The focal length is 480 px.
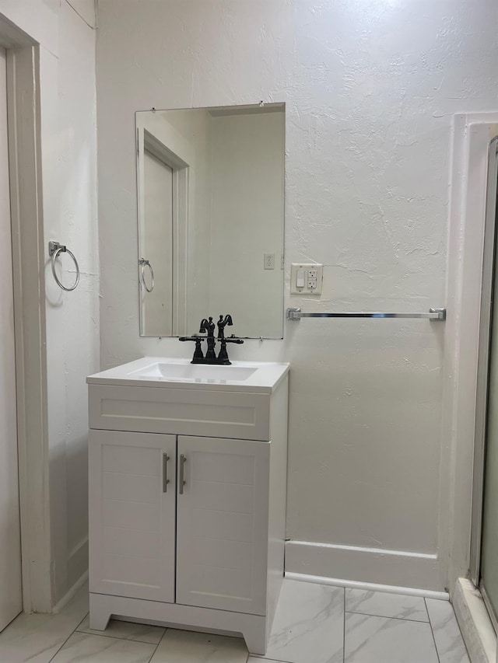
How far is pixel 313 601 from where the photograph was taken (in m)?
1.66

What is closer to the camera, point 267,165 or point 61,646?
point 61,646

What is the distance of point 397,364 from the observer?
171cm

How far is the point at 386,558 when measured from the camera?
1.74 meters

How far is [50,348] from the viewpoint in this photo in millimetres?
1562

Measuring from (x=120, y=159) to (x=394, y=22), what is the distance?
1085 mm

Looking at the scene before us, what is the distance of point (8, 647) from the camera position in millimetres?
1426

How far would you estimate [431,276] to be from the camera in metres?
1.67

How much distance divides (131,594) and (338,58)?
1.90m

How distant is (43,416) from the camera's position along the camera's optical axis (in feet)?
5.09

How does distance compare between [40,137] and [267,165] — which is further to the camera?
[267,165]

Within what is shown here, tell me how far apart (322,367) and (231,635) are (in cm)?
92

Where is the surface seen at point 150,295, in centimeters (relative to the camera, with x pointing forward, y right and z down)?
(187, -39, -14)

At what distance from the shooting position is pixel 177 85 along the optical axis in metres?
1.77

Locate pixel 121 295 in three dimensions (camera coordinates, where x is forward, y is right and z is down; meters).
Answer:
(1.87, -0.50, -0.14)

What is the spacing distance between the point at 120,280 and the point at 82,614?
1179 millimetres

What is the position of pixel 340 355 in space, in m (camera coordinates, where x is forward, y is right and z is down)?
(1.75, 0.33, 0.09)

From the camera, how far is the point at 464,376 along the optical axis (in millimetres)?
1630

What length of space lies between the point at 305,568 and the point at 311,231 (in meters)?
1.26

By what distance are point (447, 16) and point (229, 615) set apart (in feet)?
6.70

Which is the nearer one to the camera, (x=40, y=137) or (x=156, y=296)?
(x=40, y=137)
